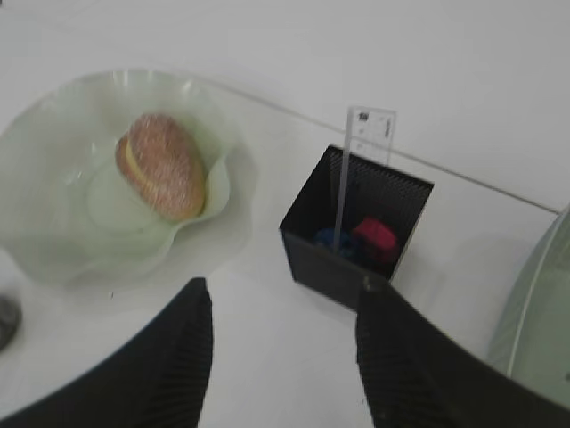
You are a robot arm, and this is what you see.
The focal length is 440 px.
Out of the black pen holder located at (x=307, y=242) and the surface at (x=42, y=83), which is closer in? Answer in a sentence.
Weighing the black pen holder located at (x=307, y=242) against the surface at (x=42, y=83) for camera distance, the nearer is the black pen holder located at (x=307, y=242).

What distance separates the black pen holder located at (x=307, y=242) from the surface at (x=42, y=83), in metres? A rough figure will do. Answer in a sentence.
Measured in 3D, the distance from the black pen holder located at (x=307, y=242) to the surface at (x=42, y=83) is 0.41 m.

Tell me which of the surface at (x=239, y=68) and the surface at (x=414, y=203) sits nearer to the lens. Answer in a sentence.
Comparing the surface at (x=239, y=68) and the surface at (x=414, y=203), the smaller distance from the camera belongs to the surface at (x=414, y=203).

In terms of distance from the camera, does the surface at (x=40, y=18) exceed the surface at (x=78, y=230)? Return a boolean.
True

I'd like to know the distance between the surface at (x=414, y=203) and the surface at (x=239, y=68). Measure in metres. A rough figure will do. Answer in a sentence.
The surface at (x=414, y=203) and the surface at (x=239, y=68) are 0.28 m apart.

